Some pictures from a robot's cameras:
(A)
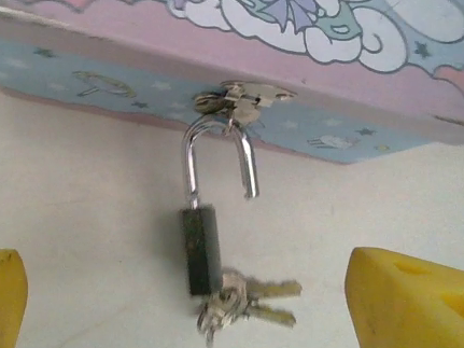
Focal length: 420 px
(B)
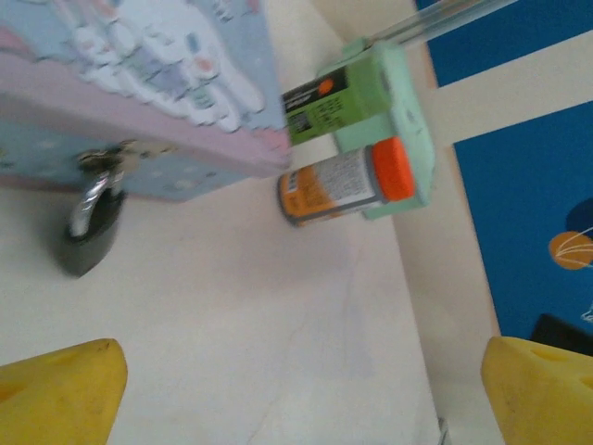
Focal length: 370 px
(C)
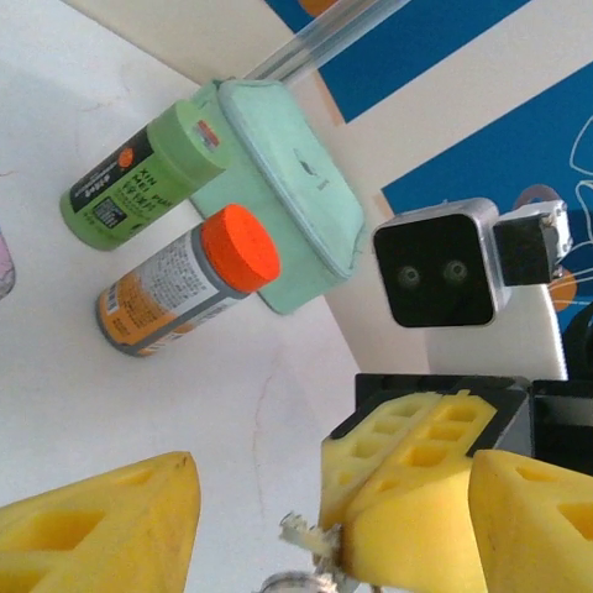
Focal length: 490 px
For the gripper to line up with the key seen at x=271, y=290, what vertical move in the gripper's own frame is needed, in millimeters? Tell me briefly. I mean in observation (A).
Go 69 millimeters down.
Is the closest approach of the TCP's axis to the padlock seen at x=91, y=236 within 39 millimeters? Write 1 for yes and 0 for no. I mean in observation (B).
0
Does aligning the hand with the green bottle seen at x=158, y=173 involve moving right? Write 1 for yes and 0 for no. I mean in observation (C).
0
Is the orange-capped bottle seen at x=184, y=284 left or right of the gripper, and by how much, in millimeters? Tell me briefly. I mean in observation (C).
It comes to 84 millimeters left.
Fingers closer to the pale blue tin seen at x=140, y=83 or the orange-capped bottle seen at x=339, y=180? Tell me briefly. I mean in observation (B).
The closer one is the pale blue tin.
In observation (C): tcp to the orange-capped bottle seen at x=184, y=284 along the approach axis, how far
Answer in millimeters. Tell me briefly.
Around 180 millimeters to go.
